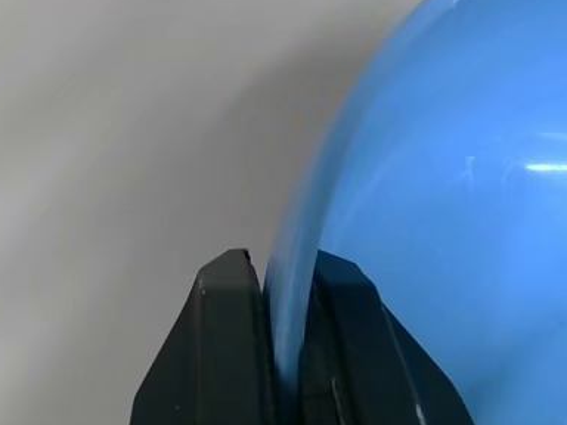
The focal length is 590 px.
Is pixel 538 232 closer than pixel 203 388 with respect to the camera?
No

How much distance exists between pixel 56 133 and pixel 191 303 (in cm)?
10.8

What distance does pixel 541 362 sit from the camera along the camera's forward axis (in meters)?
0.135

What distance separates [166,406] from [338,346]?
20 millimetres

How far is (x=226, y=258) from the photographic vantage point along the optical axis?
0.079 meters

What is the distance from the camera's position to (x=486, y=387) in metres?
0.131

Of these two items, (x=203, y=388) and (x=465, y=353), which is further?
(x=465, y=353)

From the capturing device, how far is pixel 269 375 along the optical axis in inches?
2.58

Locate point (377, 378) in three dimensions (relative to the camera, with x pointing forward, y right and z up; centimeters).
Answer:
(6.5, 1.0, -1.8)

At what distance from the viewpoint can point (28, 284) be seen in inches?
5.77

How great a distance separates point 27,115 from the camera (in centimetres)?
15.8

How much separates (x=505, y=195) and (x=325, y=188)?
7.0 cm

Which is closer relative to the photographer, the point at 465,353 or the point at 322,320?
the point at 322,320

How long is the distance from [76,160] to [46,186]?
11 mm

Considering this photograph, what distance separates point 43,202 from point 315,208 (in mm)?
105

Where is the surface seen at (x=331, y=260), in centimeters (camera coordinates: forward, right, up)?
(7.8, 0.6, -0.6)

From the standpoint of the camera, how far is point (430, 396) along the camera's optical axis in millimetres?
66

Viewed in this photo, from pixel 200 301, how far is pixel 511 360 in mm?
88

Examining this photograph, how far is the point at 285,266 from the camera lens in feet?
0.239

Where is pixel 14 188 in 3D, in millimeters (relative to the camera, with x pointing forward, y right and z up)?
(152, -74, 7)

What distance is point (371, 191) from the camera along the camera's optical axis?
0.120 meters
